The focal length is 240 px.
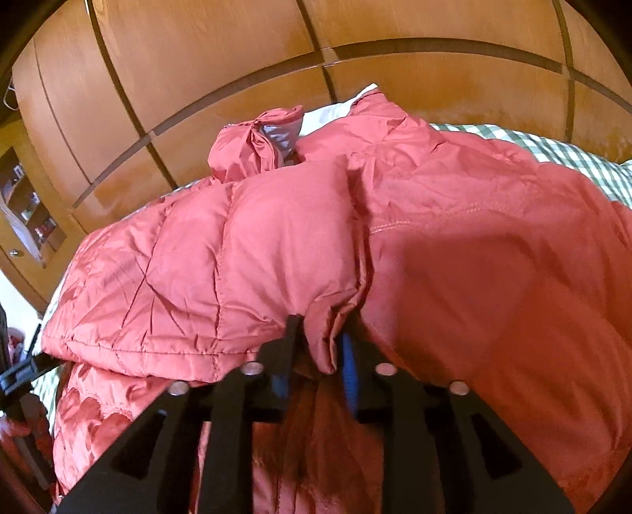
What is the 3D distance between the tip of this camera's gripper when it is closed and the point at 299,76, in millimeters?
344

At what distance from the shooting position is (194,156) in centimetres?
40.5

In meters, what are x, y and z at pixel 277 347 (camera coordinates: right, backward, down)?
(-0.012, -0.083, 0.029)

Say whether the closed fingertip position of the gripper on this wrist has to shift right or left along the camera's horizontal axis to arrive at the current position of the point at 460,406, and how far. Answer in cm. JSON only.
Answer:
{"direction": "right", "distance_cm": 4.2}

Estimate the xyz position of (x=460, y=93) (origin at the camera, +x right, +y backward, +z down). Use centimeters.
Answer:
(21.5, -23.5, -24.8)

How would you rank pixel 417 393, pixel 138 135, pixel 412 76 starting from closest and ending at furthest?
pixel 417 393
pixel 412 76
pixel 138 135

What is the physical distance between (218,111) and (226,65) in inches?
3.49

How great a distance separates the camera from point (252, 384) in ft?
0.22

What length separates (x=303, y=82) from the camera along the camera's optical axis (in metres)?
0.28

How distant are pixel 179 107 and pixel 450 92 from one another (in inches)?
17.38

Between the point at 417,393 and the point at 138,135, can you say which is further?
the point at 138,135

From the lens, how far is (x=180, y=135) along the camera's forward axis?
367 mm

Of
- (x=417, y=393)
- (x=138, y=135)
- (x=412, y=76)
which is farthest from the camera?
(x=138, y=135)

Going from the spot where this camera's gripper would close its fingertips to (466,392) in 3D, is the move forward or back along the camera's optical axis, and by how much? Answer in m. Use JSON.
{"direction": "back", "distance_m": 0.074}

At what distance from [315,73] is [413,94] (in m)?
0.14

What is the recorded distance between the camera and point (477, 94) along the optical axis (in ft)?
0.74

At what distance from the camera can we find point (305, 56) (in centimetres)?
24.8

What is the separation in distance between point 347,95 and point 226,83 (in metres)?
0.19

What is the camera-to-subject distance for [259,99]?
1.026 ft

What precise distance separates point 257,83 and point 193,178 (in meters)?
0.24

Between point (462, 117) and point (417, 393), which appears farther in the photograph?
point (462, 117)

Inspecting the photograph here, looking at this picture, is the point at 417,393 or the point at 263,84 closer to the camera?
the point at 417,393

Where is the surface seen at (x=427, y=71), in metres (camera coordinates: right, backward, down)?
(0.158, -0.224, -0.265)

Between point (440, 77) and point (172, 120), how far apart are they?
45.1cm

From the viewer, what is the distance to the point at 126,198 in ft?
1.56

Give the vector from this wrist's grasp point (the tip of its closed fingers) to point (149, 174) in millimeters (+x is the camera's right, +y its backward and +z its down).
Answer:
(-362, -296, -240)

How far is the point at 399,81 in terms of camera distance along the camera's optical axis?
0.25 metres
